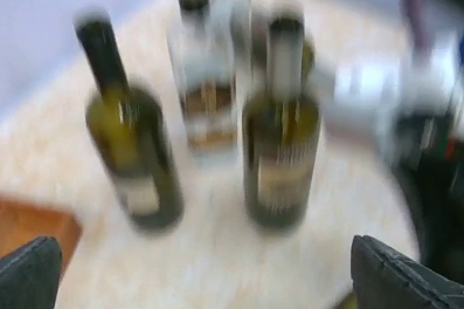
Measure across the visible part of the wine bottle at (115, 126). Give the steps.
Actual span ≈ 7.1 cm
Edges: (91, 137), (160, 107)
Span in pixels = sqrt((160 - 91)^2 + (137 - 107)^2) = 75 px
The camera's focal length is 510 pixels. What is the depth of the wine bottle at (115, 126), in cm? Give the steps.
Depth = focal length * actual span / span in pixels = 510 * 7.1 / 75 = 48.3 cm
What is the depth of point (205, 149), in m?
0.632
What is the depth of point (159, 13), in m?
0.854
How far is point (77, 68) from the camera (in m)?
0.797
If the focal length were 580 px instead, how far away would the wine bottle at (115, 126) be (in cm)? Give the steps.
Depth = focal length * actual span / span in pixels = 580 * 7.1 / 75 = 54.9 cm
